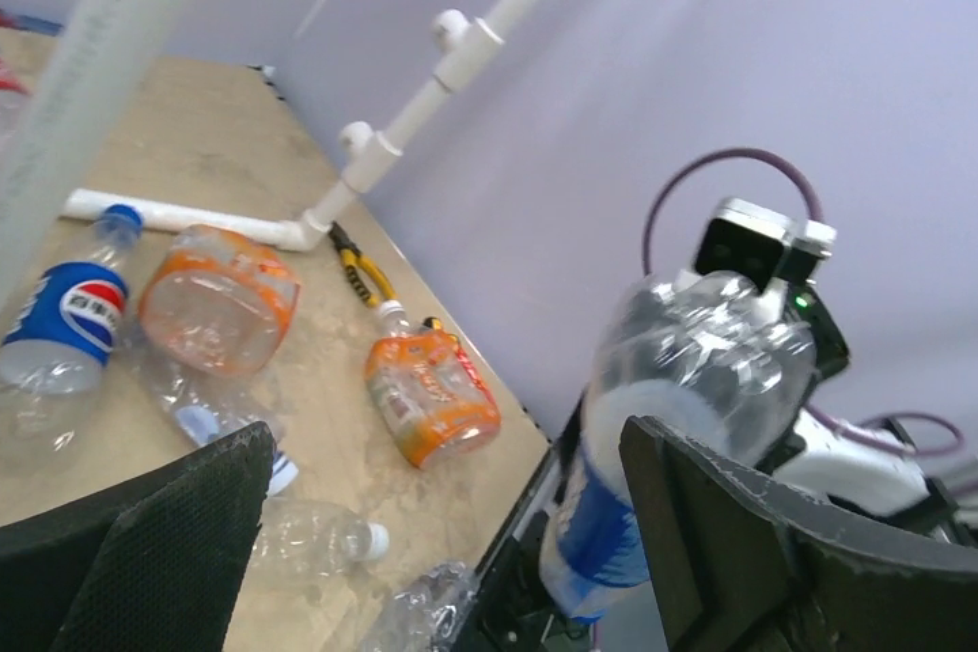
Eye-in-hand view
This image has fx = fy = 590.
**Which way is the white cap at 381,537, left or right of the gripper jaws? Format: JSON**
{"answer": "left"}

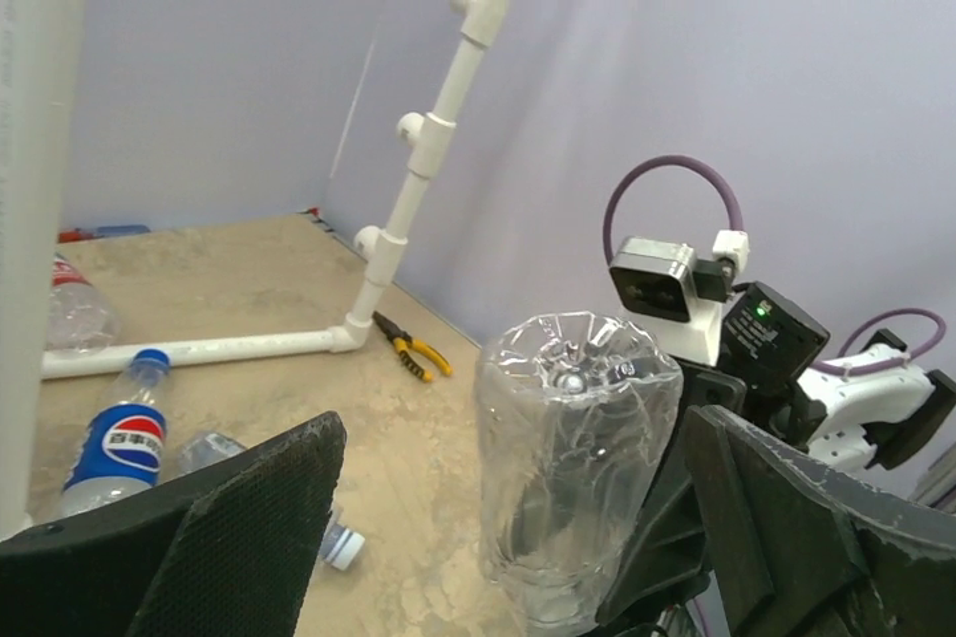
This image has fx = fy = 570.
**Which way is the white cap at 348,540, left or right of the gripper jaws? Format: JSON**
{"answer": "left"}

